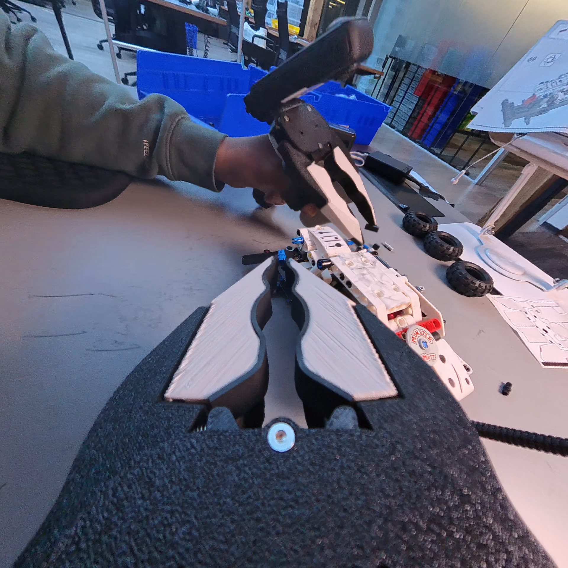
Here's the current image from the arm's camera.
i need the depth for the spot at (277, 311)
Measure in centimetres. 23.4 centimetres
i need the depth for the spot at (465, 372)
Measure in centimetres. 14.8 centimetres
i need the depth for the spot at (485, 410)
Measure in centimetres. 21.4 centimetres
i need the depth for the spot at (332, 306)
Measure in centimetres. 9.6 centimetres
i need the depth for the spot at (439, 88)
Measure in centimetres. 388.0 centimetres
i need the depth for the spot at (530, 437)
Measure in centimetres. 10.0 centimetres
